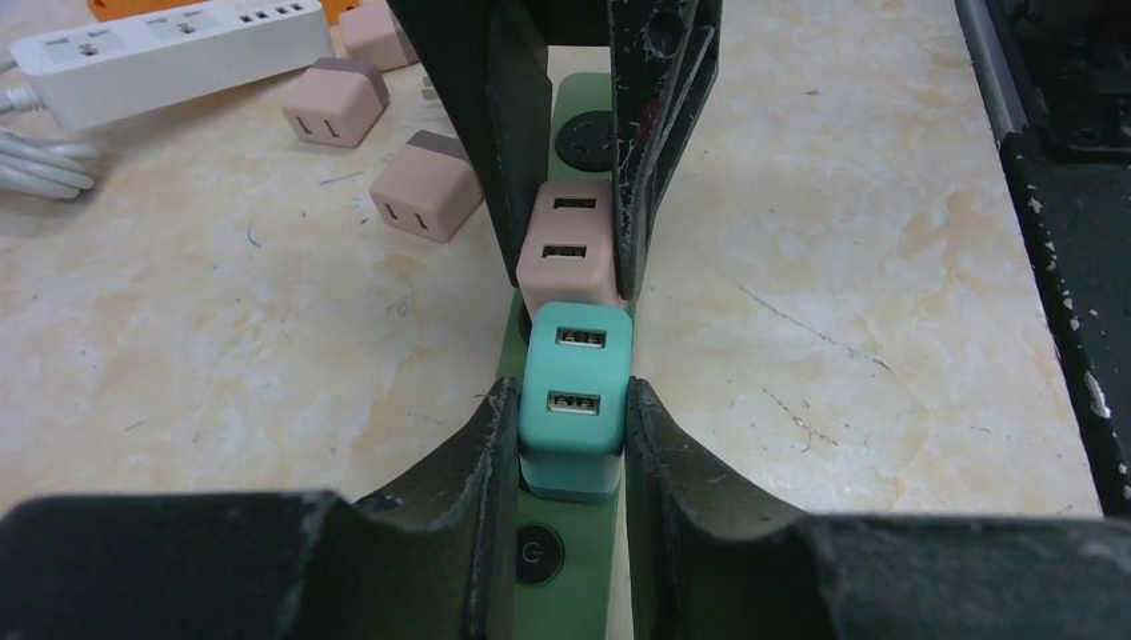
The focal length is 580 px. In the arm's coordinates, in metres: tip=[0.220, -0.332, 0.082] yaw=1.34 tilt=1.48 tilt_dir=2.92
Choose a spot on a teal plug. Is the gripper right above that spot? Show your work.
Teal plug: at (574, 394)
Where the gripper would land: (574, 394)
Gap right in the picture ≈ 0.001 m
Gap up in the picture ≈ -0.006 m
Picture right, in the arm's axes = (cos(yaw), sin(yaw)) = (cos(1.34), sin(1.34)) = (0.229, 0.973)
Picture up, in the arm's axes = (-sin(yaw), cos(yaw)) = (-0.973, 0.229)
Move = gap right × picture right + gap up × picture up = 0.001 × (0.229, 0.973) + (-0.006) × (-0.973, 0.229) = (0.006, 0.000) m
Goal = tip + move = (0.220, -0.332) + (0.006, 0.000) = (0.226, -0.332) m
Length of the move = √(0.006² + 0.000²) = 0.006 m
Lined up (within 0.02 m)? 0.006 < 0.02, so yes
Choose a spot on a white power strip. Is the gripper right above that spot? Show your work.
White power strip: at (160, 47)
Where the gripper would land: (574, 394)
Gap right in the picture ≈ -0.230 m
Gap up in the picture ≈ 0.231 m
Picture right, in the arm's axes = (cos(yaw), sin(yaw)) = (cos(1.34), sin(1.34)) = (0.229, 0.973)
Picture up, in the arm's axes = (-sin(yaw), cos(yaw)) = (-0.973, 0.229)
Move = gap right × picture right + gap up × picture up = -0.230 × (0.229, 0.973) + 0.231 × (-0.973, 0.229) = (-0.277, -0.171) m
Goal = tip + move = (0.220, -0.332) + (-0.277, -0.171) = (-0.057, -0.503) m
Length of the move = √((-0.277)² + (-0.171)²) = 0.326 m
Lined up (within 0.02 m)? 0.326 ≥ 0.02, so no
